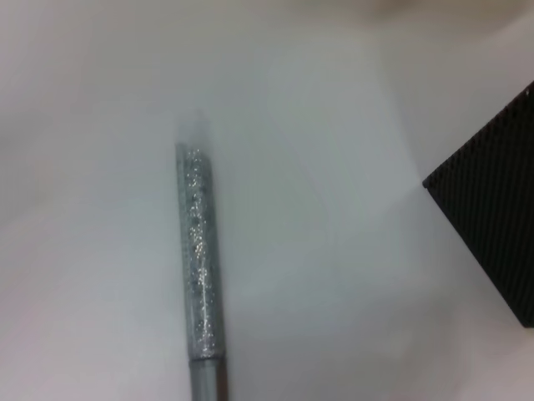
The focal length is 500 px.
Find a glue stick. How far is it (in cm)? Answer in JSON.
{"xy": [200, 266], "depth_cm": 19.4}
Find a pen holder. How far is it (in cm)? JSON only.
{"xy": [492, 226], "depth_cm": 18.5}
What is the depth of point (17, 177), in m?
0.211
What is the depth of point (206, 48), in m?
0.232
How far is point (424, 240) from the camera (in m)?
0.211
